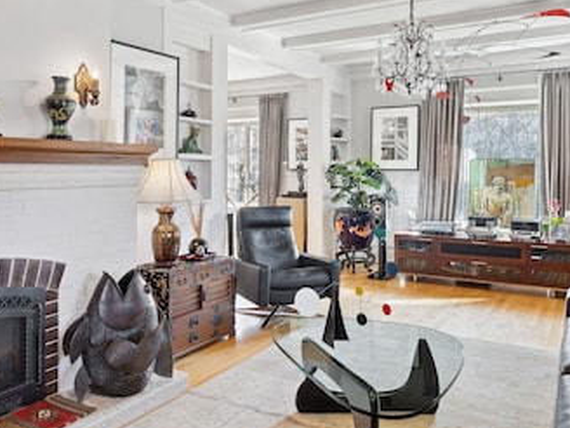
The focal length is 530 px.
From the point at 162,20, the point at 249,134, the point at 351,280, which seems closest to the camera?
the point at 162,20

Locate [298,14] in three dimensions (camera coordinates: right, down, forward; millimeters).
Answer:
(111, -1692, 4356)

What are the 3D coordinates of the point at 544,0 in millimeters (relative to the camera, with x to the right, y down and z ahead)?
(2079, -1704, 4049)

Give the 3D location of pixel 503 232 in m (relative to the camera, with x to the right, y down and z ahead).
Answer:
(2.42, 0.19, 5.89)

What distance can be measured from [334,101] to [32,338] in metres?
5.01

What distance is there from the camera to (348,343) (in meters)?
2.92

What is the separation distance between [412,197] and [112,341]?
15.7 feet

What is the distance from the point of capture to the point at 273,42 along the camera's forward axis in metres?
5.47

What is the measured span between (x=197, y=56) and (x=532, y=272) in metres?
3.87

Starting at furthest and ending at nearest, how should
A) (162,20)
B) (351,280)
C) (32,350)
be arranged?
1. (351,280)
2. (162,20)
3. (32,350)

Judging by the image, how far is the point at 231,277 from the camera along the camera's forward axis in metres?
4.10

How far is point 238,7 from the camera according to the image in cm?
450

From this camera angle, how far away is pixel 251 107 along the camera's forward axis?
27.1ft

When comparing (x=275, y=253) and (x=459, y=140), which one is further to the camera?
(x=459, y=140)

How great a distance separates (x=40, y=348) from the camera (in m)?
2.81

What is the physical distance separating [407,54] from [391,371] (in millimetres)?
1859

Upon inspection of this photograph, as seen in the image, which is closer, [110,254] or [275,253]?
[110,254]

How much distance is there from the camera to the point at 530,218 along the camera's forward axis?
5945 mm

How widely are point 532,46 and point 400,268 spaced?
2.77 meters

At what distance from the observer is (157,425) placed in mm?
2741

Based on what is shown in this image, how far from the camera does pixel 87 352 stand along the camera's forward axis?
2861mm

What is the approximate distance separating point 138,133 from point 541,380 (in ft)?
10.3

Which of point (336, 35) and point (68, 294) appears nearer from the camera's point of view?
point (68, 294)
